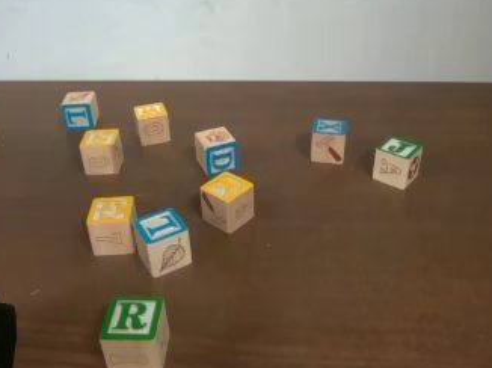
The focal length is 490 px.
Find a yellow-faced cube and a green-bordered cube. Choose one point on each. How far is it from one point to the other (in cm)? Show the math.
Yellow-faced cube: pixel (225, 192), depth ≈ 37.0 cm
Green-bordered cube: pixel (135, 335), depth ≈ 25.9 cm
Gap across the image ≈ 7.8 cm
Depth gap = 37.0 − 25.9 = 11.1 cm
Total distance = √(gap across the image² + depth gap²) = √(7.8² + 11.1²) = 13.6 cm
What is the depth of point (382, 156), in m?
0.42
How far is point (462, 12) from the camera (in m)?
0.58
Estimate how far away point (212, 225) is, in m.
0.38
